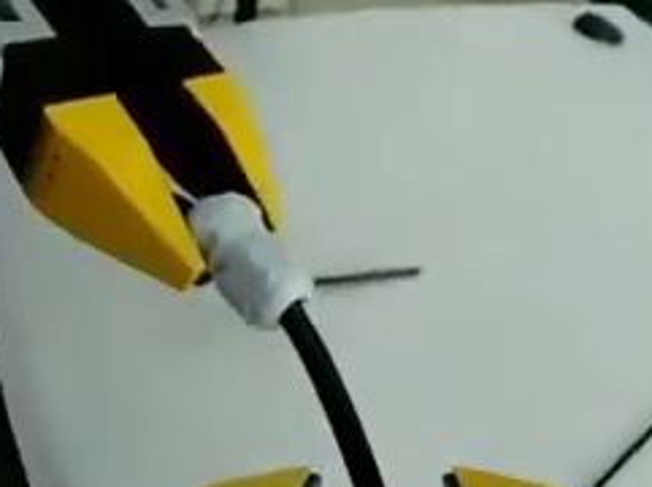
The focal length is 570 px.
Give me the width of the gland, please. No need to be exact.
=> 16 mm.
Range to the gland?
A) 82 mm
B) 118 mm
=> B) 118 mm
